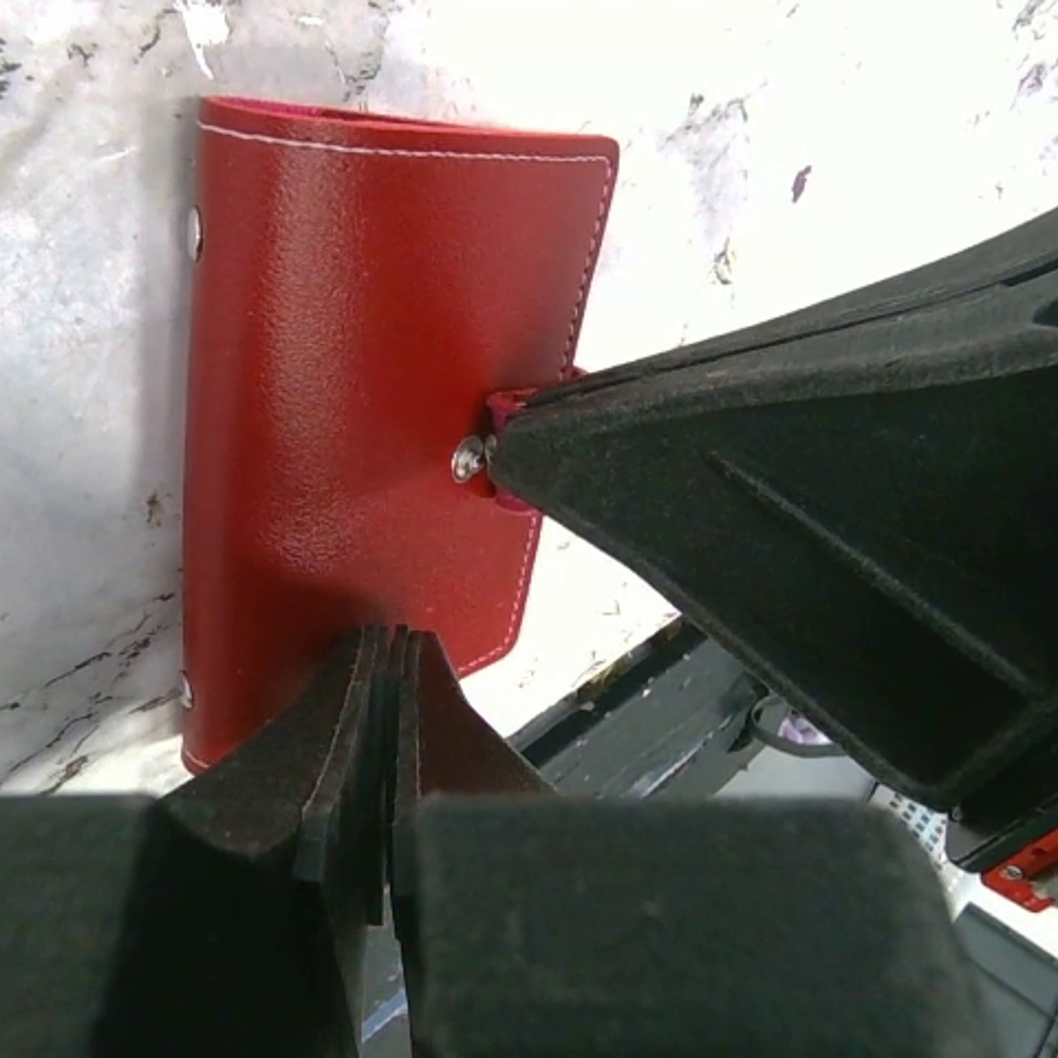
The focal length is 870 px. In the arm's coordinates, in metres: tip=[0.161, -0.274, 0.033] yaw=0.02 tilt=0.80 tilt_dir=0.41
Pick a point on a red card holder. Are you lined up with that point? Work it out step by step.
Red card holder: pixel (393, 270)
Spot straight below the gripper: (316, 593)
Error right in the image ≈ 0.002 m
Error up in the image ≈ 0.065 m
Image right, in the arm's axes = (cos(yaw), sin(yaw)) = (cos(0.02), sin(0.02)) = (1.000, 0.020)
Image up, in the arm's axes = (-sin(yaw), cos(yaw)) = (-0.020, 1.000)
Move = error right × image right + error up × image up = 0.002 × (1.000, 0.020) + 0.065 × (-0.020, 1.000) = (0.001, 0.065) m
Target = tip + move = (0.161, -0.274) + (0.001, 0.065) = (0.162, -0.209) m
Length of the move = √(0.001² + 0.065²) = 0.065 m
Lined up (within 0.02 m)? 0.065 ≥ 0.02, so no
